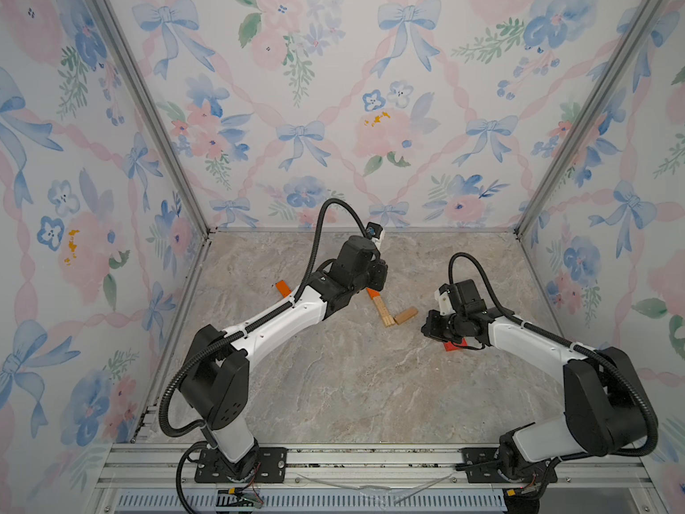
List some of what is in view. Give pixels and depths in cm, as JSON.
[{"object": "long natural wood block", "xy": [385, 313], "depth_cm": 100.3}, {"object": "tilted natural wood block", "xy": [406, 315], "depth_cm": 100.4}, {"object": "aluminium base rail", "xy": [411, 479], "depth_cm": 74.5}]
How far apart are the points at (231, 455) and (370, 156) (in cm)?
87.0
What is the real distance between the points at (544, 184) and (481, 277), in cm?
36.9
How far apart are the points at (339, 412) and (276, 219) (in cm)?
70.9
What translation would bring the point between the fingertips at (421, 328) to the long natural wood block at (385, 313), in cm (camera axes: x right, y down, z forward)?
-9.0, -3.0, 8.2
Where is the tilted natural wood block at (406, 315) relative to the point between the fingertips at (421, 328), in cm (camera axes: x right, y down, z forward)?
-2.5, -2.6, 8.3
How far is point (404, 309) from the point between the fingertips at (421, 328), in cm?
11.2
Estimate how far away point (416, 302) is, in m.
1.038
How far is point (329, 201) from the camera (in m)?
0.619
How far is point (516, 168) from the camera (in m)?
1.067
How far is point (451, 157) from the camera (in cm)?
104.9
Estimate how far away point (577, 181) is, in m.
0.988
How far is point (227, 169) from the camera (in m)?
1.072
